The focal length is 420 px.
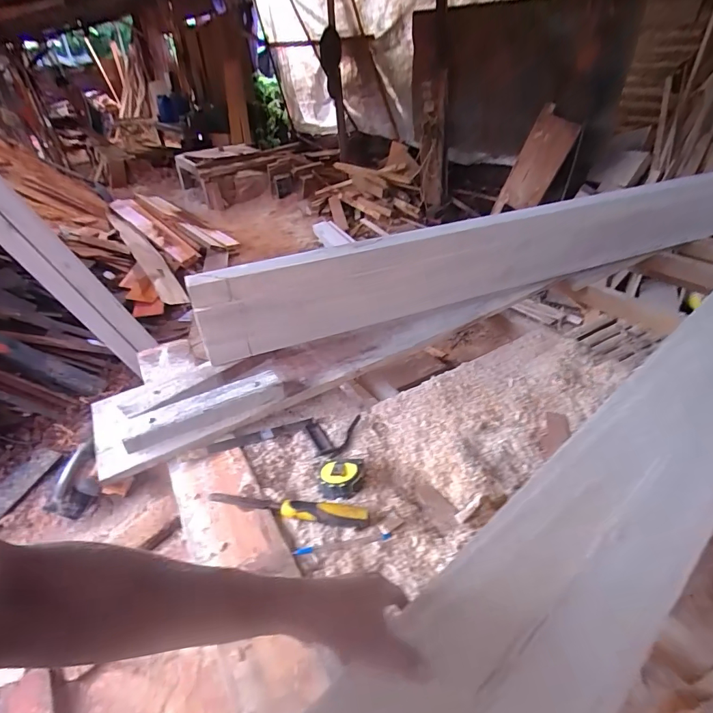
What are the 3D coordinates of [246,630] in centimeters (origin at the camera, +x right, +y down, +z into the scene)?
(-9.2, 23.1, 35.5)

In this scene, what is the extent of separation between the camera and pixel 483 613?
0.400 m

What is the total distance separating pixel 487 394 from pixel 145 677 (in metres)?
1.244

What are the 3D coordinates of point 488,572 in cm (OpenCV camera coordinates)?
(13.3, 21.8, 42.6)

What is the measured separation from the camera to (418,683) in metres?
0.359

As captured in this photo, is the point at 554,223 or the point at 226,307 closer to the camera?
the point at 226,307

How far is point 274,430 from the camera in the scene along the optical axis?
2.609 ft

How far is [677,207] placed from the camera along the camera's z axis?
1174 millimetres

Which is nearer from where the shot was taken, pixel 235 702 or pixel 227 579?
pixel 227 579

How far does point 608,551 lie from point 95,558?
1.617ft

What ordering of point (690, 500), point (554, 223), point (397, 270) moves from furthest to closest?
point (554, 223), point (397, 270), point (690, 500)

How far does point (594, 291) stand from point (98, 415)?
4.626 feet

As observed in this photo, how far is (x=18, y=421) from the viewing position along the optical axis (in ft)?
6.649

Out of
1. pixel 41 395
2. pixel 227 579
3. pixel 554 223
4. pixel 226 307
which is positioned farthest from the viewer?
pixel 41 395

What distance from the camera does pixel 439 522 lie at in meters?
0.629

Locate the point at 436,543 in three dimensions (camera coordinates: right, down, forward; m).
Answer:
(0.112, 0.263, 0.594)

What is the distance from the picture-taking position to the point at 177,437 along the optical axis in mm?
752

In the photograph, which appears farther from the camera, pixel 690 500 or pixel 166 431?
pixel 166 431

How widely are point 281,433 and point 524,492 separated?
1.465 feet

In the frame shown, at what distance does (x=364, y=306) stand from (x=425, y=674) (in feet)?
2.176

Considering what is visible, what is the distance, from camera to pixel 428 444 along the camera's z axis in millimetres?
749

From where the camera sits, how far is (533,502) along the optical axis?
19.28 inches

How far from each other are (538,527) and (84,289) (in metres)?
2.063
